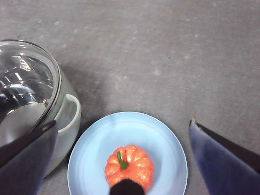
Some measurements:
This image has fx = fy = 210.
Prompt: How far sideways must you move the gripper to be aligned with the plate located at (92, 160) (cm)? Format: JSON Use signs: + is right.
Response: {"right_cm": -5.7}

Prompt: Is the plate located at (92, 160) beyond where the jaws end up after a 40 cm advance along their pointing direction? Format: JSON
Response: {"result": false}

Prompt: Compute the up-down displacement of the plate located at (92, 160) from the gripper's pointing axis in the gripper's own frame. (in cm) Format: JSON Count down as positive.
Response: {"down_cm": 19.4}

